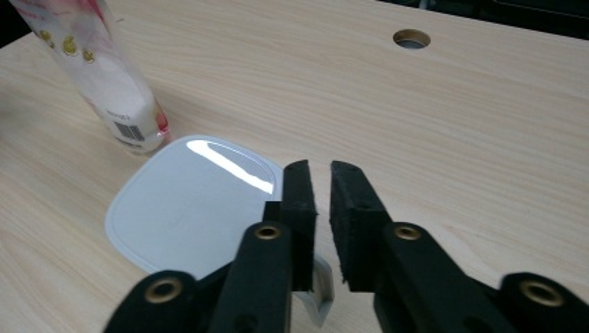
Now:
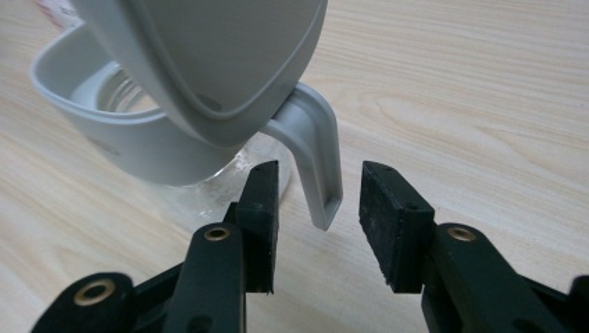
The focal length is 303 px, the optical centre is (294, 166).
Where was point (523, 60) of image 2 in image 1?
[488, 161]
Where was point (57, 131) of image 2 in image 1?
[93, 203]
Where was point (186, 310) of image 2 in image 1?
on the gripper
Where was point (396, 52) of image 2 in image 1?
[385, 144]
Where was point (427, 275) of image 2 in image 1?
on the gripper
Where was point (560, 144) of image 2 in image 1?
[509, 247]
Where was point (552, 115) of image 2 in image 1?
[505, 219]
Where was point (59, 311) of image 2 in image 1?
on the gripper
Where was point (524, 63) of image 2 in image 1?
[489, 164]
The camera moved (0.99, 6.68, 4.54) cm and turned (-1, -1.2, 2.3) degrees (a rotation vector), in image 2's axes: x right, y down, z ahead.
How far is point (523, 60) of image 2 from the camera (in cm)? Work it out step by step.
Same point in image 1: (488, 161)
Lens distortion: small
Corrected for the turn = (488, 161) rotated by (1, 1.2, -2.3) degrees = (497, 148)
Disparity in y = 148 − 60 = 88 px
Pixels from centre = 148 − 166 = -18 px
Depth = (focal length × move down − pixels from centre × move ahead) ÷ disparity = (303 × 6.68 − (-18) × 4.54) ÷ 88 = (2024.04 − (-81.72)) ÷ 88 = 2105.76 ÷ 88 = 23.9 cm
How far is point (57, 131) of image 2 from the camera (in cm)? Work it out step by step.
Same point in image 1: (93, 203)
Lens distortion: small
Corrected for the turn = (93, 203) rotated by (1, 1.2, -2.3) degrees = (104, 205)
Disparity in y = 205 − 131 = 74 px
Pixels from centre = 205 − 166 = 39 px
Depth = (focal length × move down − pixels from centre × move ahead) ÷ disparity = (303 × 6.68 − 39 × 4.54) ÷ 74 = (2024.04 − 177.06) ÷ 74 = 1846.98 ÷ 74 = 25.0 cm
